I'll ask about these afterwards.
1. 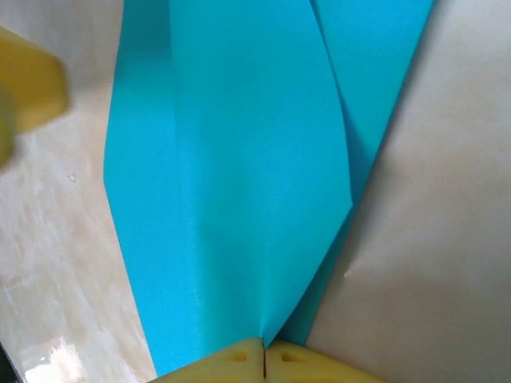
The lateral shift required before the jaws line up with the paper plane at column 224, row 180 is 0.009 metres left.
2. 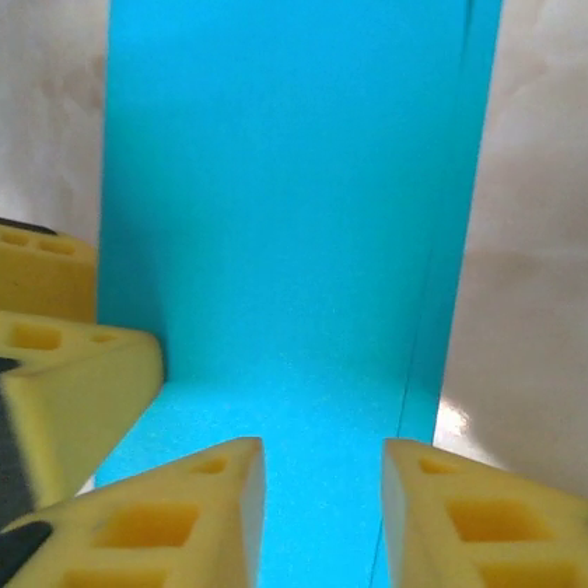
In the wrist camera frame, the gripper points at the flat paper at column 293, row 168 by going up.
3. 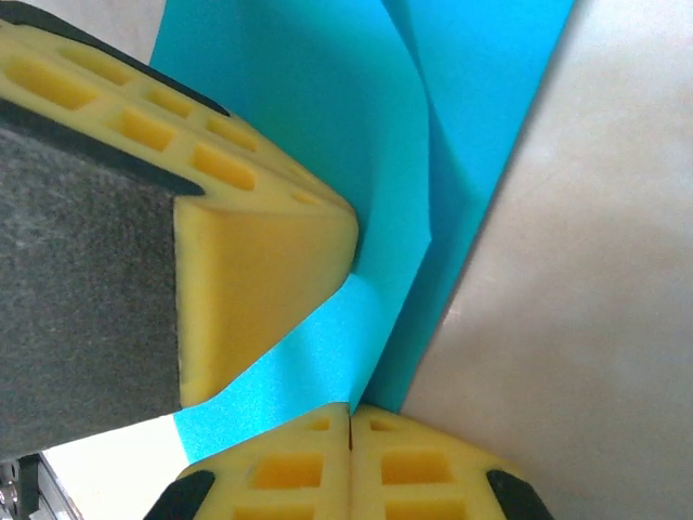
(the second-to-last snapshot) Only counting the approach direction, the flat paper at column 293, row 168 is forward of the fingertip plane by 0.043 metres.
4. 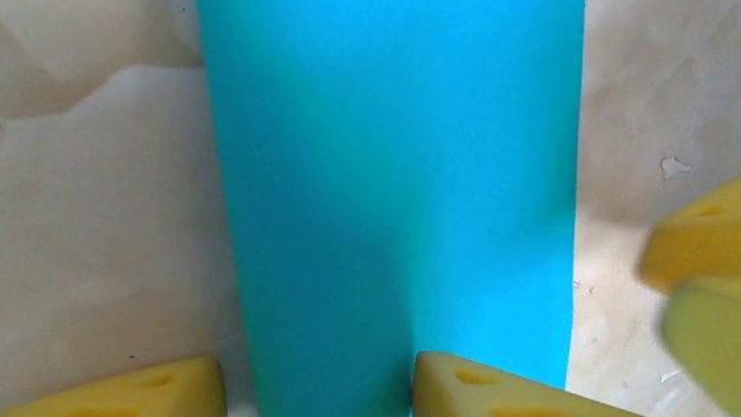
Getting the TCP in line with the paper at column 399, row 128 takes 0.015 metres right and 0.040 metres up.
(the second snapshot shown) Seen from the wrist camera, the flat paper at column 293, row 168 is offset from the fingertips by 0.006 metres left.
